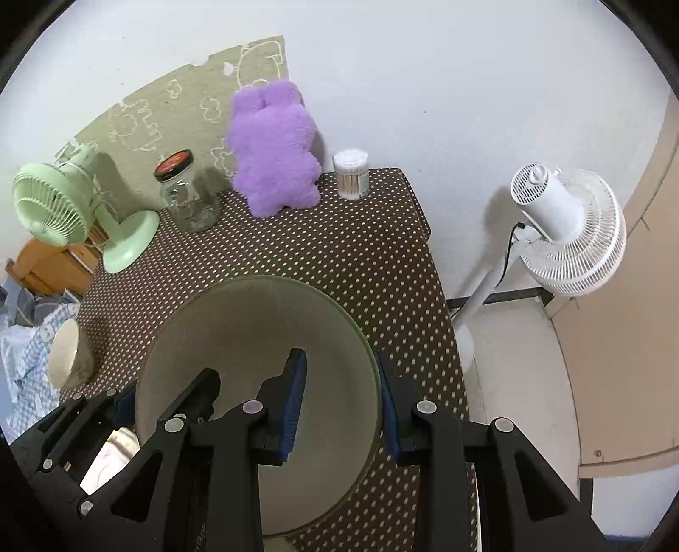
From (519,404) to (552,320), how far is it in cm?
44.9

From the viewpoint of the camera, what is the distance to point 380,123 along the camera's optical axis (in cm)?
38.8

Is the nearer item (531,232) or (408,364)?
(408,364)

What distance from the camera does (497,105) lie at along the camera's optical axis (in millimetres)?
329

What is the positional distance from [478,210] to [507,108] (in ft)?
0.931

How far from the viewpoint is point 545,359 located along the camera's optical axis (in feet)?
2.865

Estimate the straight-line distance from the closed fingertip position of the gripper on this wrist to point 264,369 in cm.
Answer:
4.5

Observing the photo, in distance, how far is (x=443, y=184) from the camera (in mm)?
507

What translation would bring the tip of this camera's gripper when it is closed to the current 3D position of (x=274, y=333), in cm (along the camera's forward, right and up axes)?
(0.8, -3.5, 1.4)

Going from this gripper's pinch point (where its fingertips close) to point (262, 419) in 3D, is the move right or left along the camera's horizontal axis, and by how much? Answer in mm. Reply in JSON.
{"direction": "left", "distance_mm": 24}

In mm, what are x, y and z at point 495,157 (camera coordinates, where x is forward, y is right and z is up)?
(434, 340, 285)

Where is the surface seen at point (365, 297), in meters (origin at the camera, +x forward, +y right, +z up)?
(0.318, 0.035, -0.008)

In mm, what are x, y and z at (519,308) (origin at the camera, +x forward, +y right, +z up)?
(1014, 856, -81)

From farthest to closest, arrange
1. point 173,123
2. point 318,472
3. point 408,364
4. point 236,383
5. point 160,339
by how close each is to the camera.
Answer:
point 173,123, point 408,364, point 236,383, point 160,339, point 318,472

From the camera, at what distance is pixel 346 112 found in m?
0.368

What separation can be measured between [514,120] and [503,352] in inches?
35.73

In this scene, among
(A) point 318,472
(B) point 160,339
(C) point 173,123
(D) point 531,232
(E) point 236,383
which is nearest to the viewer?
(A) point 318,472

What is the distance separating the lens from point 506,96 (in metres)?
0.307

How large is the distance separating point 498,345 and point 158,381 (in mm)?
1163

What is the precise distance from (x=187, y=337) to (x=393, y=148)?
463mm

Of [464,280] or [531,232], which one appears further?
[464,280]

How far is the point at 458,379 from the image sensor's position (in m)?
0.252

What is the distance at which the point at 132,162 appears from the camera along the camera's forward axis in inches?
14.58

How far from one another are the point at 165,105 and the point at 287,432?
51.7cm

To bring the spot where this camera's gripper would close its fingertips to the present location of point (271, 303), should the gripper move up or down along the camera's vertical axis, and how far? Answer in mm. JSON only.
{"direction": "up", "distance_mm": 30}

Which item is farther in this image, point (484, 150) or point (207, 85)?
point (484, 150)

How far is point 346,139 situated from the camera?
41.6cm
